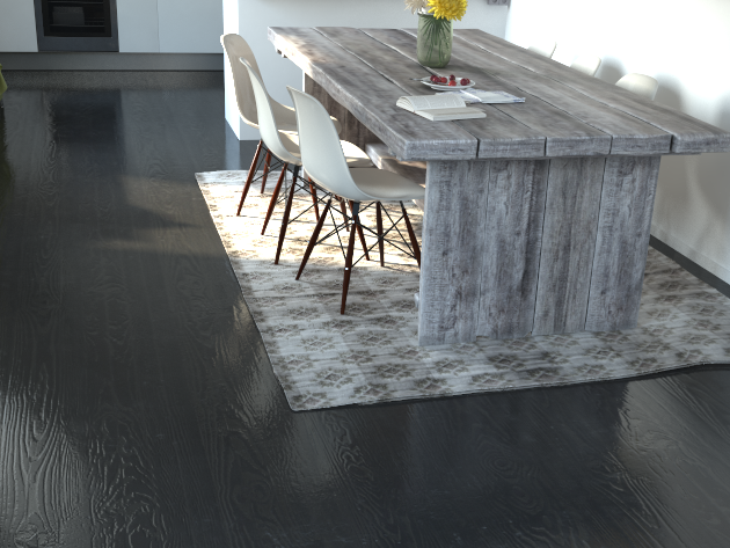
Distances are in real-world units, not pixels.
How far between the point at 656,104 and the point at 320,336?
148 centimetres

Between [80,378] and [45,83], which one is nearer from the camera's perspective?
[80,378]

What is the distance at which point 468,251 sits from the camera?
136 inches

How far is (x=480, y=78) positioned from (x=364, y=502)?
2.03 meters

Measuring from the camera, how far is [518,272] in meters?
3.53

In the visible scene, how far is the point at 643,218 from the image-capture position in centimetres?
358

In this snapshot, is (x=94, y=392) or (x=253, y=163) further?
(x=253, y=163)

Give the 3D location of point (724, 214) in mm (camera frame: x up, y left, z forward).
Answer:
(249, -1513, 4255)

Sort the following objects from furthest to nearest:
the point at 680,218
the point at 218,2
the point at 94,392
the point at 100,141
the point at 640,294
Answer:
the point at 218,2
the point at 100,141
the point at 680,218
the point at 640,294
the point at 94,392

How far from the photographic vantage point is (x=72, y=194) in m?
5.08

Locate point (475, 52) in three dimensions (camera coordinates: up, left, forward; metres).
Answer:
(1.01, -0.51, 4.69)

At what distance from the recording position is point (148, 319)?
146 inches

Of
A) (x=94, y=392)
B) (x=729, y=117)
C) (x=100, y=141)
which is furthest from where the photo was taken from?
(x=100, y=141)

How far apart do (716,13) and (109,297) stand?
2.71 metres

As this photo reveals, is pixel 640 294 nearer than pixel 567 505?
No

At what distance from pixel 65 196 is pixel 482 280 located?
2428mm

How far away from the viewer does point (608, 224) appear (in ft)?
11.7

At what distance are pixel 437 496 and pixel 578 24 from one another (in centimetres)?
350

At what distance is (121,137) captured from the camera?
6183 millimetres

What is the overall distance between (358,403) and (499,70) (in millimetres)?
1777

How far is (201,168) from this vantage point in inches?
221

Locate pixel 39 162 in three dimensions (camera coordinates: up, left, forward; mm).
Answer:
(588, 1722, 5586)

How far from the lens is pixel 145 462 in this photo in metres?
2.79
